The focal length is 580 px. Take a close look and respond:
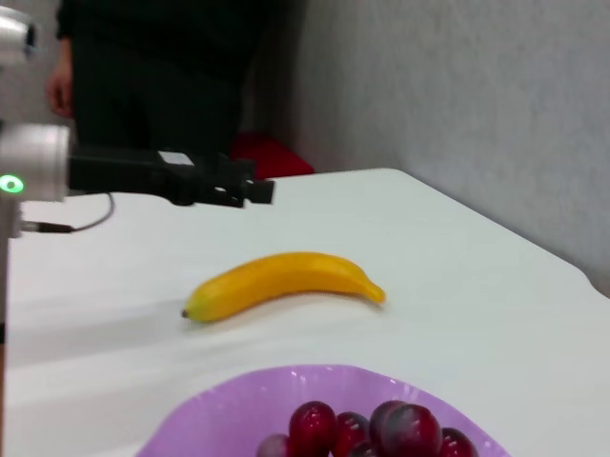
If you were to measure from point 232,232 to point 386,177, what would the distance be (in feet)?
1.086

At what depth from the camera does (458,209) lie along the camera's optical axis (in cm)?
82.9

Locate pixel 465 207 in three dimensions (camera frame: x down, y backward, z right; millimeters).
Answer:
(-33, -837, 223)

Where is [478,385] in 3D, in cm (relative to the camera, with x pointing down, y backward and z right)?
(12.6, -46.9, 13.5)

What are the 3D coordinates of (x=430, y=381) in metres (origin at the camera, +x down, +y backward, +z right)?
(0.123, -0.470, 0.096)

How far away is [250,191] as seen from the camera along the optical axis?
0.410 m

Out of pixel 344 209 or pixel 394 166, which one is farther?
pixel 394 166

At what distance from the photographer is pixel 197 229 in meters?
0.718

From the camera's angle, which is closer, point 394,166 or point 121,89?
point 394,166

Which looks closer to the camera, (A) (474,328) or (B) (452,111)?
(A) (474,328)

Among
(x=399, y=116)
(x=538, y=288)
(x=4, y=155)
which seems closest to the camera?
(x=4, y=155)

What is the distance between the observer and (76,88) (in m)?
1.199

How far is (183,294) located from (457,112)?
0.485m

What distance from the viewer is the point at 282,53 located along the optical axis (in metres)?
1.466

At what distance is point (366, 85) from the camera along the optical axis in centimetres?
107.7

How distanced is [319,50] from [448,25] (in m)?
0.466

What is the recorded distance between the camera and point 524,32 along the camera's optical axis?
2.294 ft

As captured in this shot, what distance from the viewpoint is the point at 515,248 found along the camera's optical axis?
71.7 centimetres

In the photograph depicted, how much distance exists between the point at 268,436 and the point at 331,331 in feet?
0.599

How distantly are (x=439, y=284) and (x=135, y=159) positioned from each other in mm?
359

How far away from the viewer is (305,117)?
137.8cm

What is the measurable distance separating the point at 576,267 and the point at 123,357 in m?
0.502

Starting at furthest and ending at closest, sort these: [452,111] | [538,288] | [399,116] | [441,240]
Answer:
1. [399,116]
2. [452,111]
3. [441,240]
4. [538,288]
